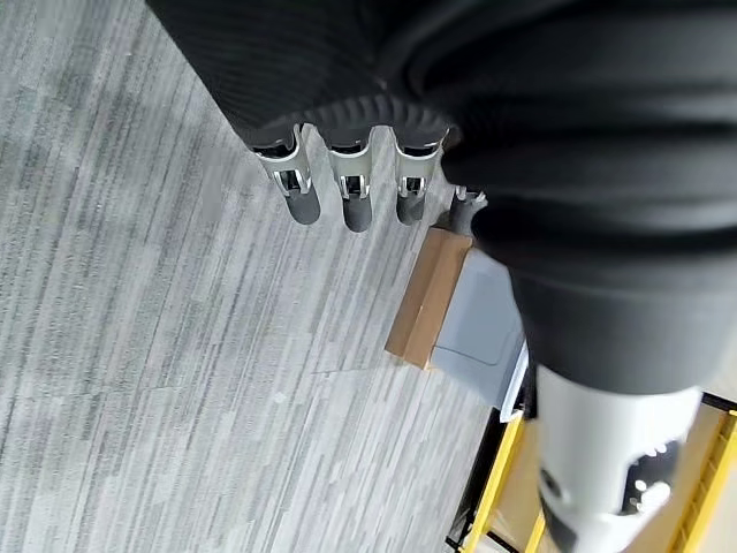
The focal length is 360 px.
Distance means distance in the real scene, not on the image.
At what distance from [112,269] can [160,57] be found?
11.29 inches

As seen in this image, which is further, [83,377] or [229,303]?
[229,303]

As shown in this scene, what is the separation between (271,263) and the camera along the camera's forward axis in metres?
0.701

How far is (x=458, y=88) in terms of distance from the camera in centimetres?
5.7

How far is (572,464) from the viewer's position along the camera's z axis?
0.069m

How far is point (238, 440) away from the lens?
0.791 metres

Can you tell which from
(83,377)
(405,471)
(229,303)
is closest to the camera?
(83,377)

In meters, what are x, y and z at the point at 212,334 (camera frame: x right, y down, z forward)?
(-0.300, 0.069, 0.657)

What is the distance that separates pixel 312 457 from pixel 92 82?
0.955 meters

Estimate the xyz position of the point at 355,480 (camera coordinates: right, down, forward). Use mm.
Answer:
(-77, 664, 1295)

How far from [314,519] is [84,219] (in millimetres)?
1097

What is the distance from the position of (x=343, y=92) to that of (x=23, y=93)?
512 mm

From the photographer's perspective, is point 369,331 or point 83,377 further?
point 369,331

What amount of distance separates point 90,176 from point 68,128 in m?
0.056

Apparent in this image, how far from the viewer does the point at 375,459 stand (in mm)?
1363

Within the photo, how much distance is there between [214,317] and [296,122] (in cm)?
62.3

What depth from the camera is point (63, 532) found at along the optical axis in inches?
22.23

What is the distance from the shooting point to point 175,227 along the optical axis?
547mm

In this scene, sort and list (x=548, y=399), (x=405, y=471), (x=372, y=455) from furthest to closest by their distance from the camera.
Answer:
1. (x=405, y=471)
2. (x=372, y=455)
3. (x=548, y=399)

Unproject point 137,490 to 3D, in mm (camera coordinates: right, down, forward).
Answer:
(-428, 347, 643)

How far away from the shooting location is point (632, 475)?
2.50 inches

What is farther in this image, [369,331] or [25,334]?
[369,331]

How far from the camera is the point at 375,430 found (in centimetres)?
128.3
